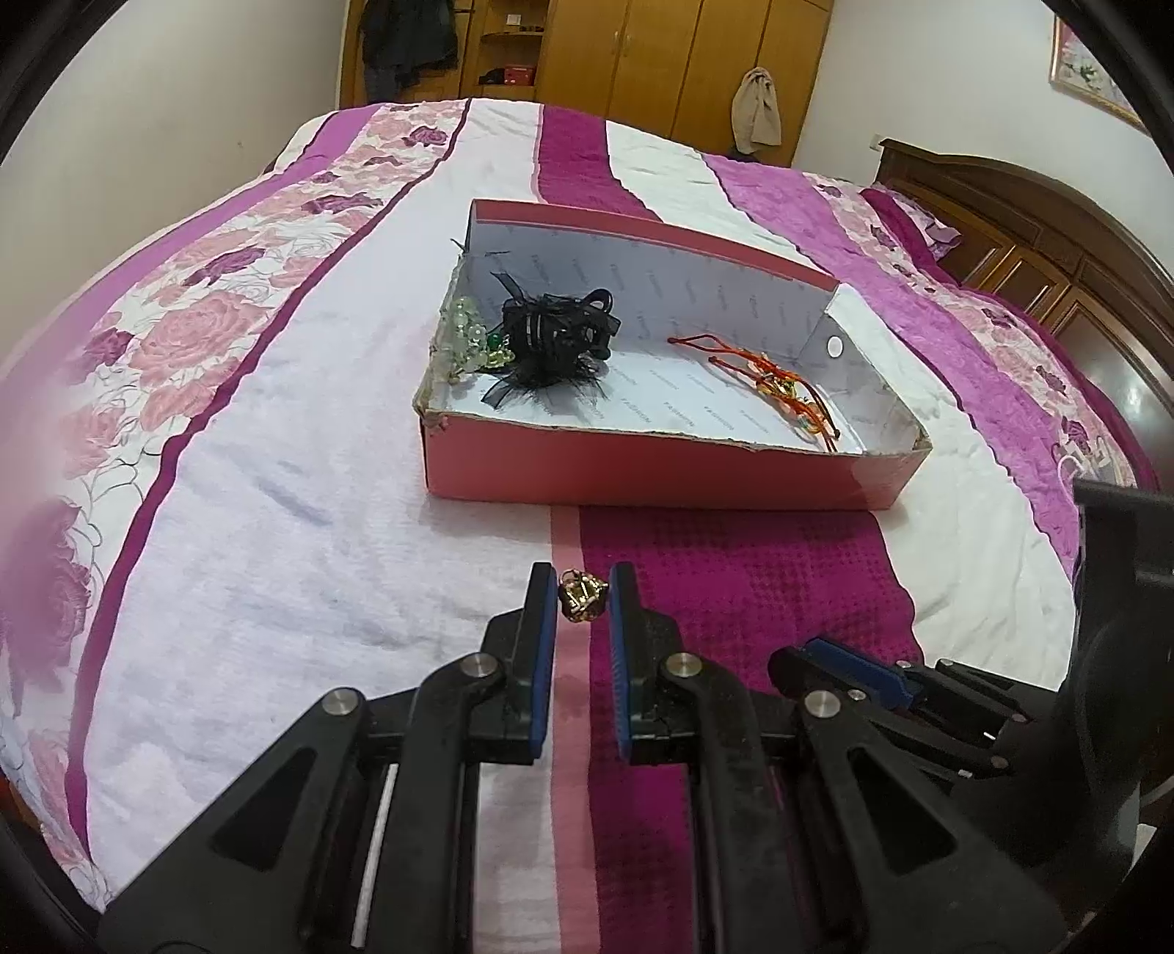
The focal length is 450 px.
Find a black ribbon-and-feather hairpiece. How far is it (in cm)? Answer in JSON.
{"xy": [551, 338], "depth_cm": 23.5}
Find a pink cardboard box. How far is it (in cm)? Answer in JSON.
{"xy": [660, 478], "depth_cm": 17.9}
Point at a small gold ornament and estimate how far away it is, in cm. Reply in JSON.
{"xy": [582, 596], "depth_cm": 11.9}
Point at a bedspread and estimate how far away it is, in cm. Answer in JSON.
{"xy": [293, 514], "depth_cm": 15.9}
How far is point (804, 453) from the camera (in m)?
0.173
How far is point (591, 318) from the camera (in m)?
0.237
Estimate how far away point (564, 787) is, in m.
0.115
